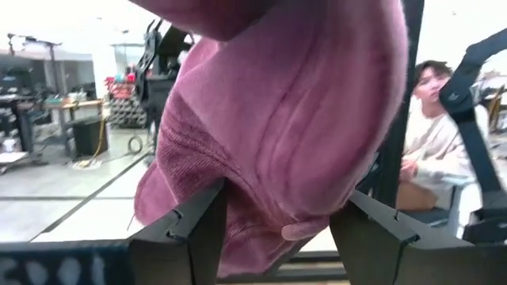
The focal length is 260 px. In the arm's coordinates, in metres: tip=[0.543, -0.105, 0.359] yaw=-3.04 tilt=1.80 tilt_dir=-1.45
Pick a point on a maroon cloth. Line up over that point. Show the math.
Maroon cloth: at (286, 119)
Going straight down, the gripper lands at: (276, 240)
Error right in the picture: about -0.001 m
Error up in the picture: about -0.021 m, ignoring height (the point only appears above the landing spot because of the viewpoint)
Picture right, in the arm's axes = (cos(yaw), sin(yaw)) = (cos(-3.04), sin(-3.04)) = (-0.995, -0.101)
Picture up, in the arm's axes = (-sin(yaw), cos(yaw)) = (0.101, -0.995)
Move = error right * picture right + error up * picture up = -0.001 * (-0.995, -0.101) + (-0.021) * (0.101, -0.995) = (-0.001, 0.021) m
New position = tip + move = (0.543, -0.105) + (-0.001, 0.021) = (0.542, -0.084) m
Distance to move = sqrt((-0.001)^2 + 0.021^2) = 0.021 m
Lined up to begin with (within 0.02 m)? 0.021 >= 0.02, so no
